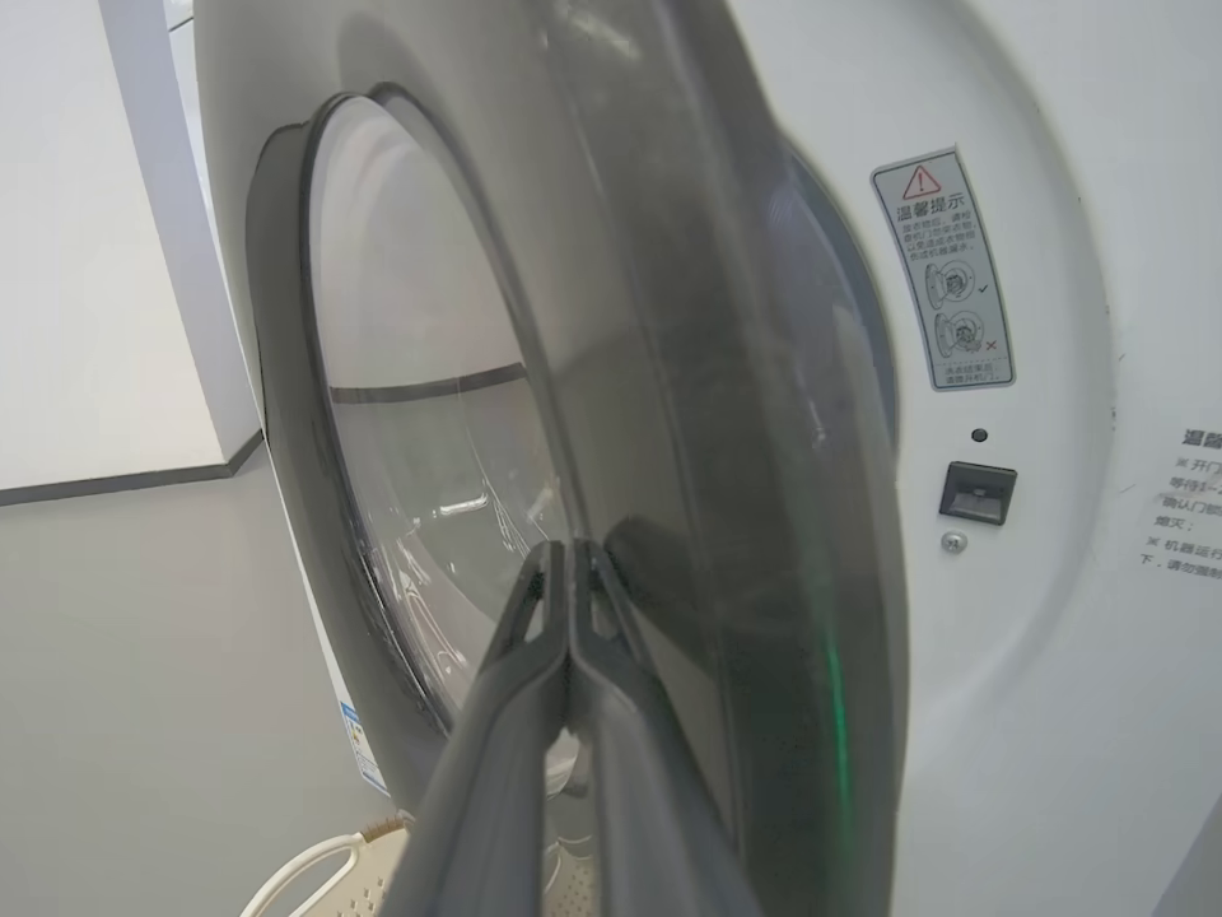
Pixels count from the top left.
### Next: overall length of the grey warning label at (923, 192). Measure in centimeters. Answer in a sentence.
The overall length of the grey warning label at (923, 192) works out to 7.6 cm.

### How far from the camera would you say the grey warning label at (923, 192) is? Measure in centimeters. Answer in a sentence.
The depth of the grey warning label at (923, 192) is 19.4 cm.

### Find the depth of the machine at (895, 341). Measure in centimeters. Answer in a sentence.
The machine at (895, 341) is at a depth of 21.5 cm.

